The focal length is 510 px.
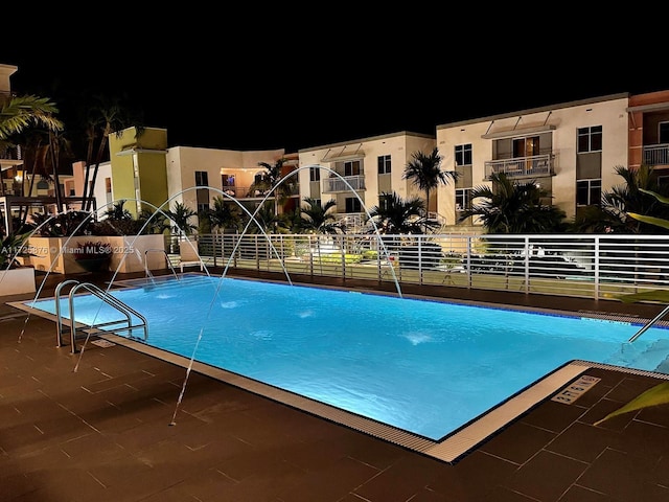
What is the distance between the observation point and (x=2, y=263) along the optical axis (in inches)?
449

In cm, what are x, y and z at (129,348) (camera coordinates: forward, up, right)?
(661, -127, -267)

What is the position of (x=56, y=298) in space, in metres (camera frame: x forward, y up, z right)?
(6.62, -0.62, -3.61)

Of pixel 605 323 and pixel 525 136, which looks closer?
pixel 605 323

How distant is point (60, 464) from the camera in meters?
3.54

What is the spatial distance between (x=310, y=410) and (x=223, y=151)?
1317 inches

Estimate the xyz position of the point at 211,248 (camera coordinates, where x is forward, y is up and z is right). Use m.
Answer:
(19.44, 0.10, -4.69)

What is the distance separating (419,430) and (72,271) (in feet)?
48.6

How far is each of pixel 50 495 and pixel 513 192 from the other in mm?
11220

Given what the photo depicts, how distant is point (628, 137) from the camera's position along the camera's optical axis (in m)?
20.1

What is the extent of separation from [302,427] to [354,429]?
413mm

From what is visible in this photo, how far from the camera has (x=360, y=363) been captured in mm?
6465

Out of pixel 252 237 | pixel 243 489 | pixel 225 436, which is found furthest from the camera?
pixel 252 237

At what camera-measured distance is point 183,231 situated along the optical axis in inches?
886

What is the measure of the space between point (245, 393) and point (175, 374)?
1096mm

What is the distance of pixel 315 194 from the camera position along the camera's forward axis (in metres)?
31.8

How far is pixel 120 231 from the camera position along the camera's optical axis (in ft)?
54.3

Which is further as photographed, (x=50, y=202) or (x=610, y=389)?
(x=50, y=202)

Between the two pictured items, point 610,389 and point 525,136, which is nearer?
point 610,389

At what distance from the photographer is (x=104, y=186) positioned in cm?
3894

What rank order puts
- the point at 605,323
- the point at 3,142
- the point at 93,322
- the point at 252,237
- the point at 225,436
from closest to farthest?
the point at 225,436 < the point at 605,323 < the point at 93,322 < the point at 252,237 < the point at 3,142

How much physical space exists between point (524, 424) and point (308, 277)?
963cm

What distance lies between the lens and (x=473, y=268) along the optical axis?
40.7 feet
